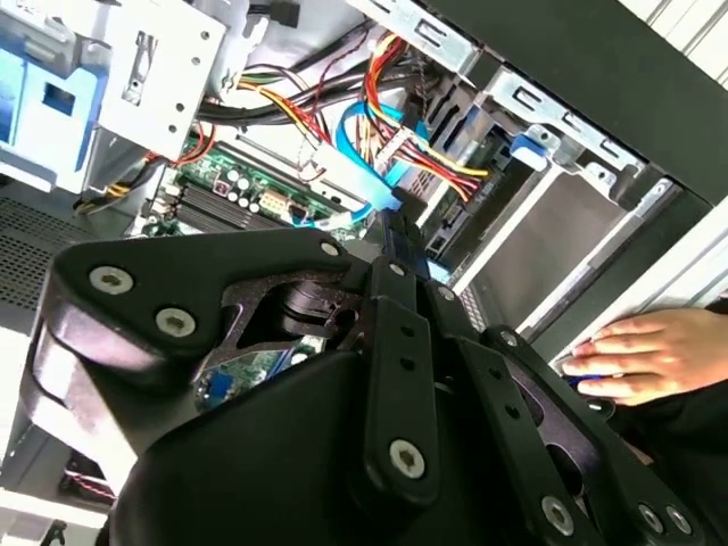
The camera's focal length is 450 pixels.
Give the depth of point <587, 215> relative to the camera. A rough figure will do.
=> Close to 26 cm.
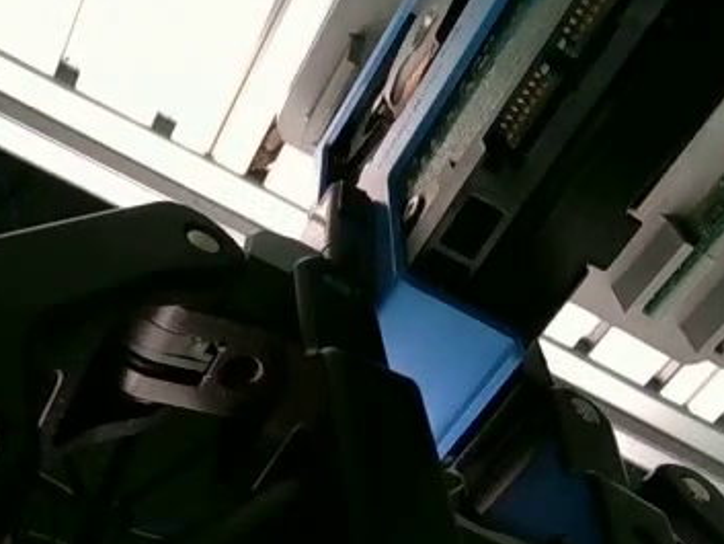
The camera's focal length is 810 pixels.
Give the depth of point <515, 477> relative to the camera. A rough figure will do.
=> Close to 12 cm.
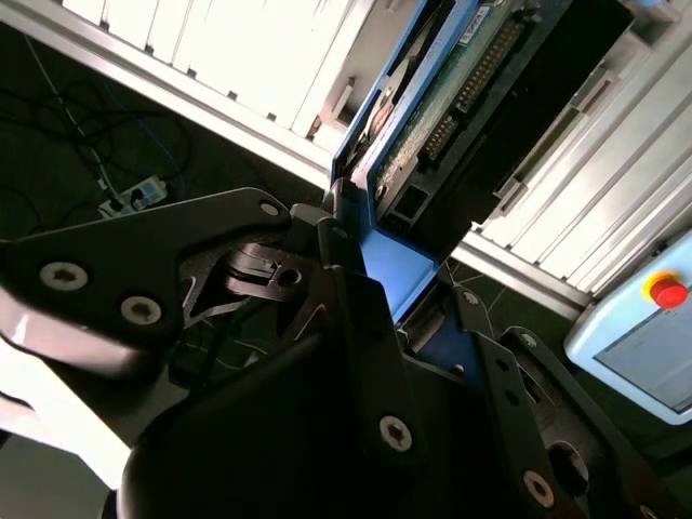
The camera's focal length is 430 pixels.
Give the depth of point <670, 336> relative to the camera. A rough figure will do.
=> Close to 47 cm.
